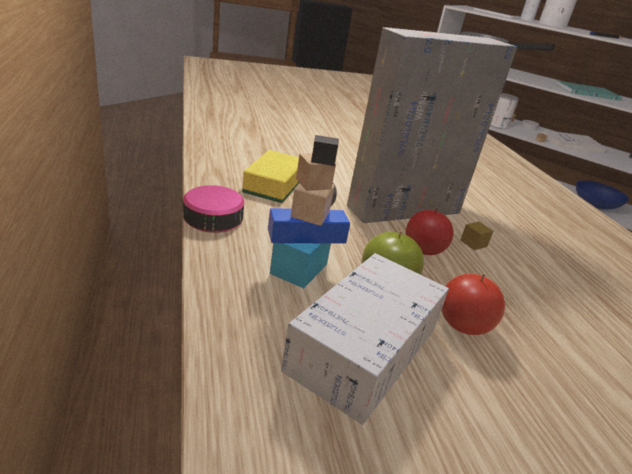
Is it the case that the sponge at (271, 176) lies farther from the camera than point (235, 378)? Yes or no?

yes

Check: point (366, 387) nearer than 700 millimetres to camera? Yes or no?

yes

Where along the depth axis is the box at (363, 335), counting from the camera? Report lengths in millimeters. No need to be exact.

434 millimetres from the camera.

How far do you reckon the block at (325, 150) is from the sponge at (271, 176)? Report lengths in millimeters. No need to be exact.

Approximately 246 millimetres.

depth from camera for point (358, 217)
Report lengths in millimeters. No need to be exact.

Roughly 759 millimetres from the viewpoint.

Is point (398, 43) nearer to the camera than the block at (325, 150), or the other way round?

The closer one is the block at (325, 150).

